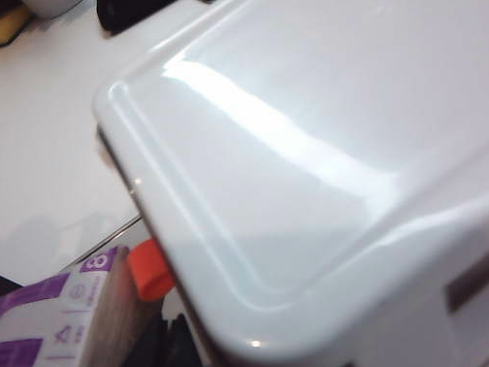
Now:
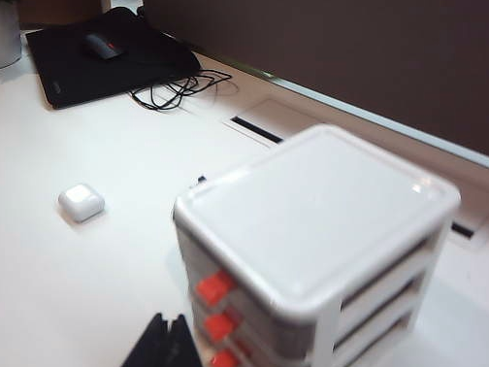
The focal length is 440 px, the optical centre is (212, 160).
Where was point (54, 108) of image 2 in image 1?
[113, 35]
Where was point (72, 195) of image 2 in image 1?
[110, 129]
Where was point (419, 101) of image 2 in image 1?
out of view
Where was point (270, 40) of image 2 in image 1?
out of view
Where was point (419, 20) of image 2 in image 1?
out of view
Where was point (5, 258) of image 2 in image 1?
[44, 217]
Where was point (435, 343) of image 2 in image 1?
out of view
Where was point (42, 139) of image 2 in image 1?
[97, 72]
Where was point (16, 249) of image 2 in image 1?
[56, 204]
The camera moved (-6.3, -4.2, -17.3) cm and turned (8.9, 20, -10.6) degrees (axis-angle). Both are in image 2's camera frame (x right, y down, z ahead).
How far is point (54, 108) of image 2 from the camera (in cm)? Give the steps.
Match in image 1: (113, 35)
Lens distortion: small
Corrected for the turn = (113, 35) rotated by (-8.9, -20, 10.6) degrees = (-39, 61)
Parallax in x = -39 - 54 = -93 px
Pixels from centre = -39 - 212 = -251 px
Depth = (focal length · move right - pixels from centre · move ahead) / parallax = (440 · (-6.3) - (-251) · (-17.3)) / (-93) = (-2772 - 4342.3) / (-93) = -7114.3 / (-93) = 76.5 cm
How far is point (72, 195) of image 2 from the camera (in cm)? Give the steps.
Match in image 1: (110, 129)
Lens distortion: small
Corrected for the turn = (110, 129) rotated by (-8.9, -20, 10.6) degrees = (-71, 161)
Parallax in x = -71 - 72 = -143 px
Pixels from centre = -71 - 212 = -283 px
Depth = (focal length · move right - pixels from centre · move ahead) / parallax = (440 · (-6.3) - (-283) · (-17.3)) / (-143) = (-2772 - 4895.9) / (-143) = -7667.9 / (-143) = 53.6 cm
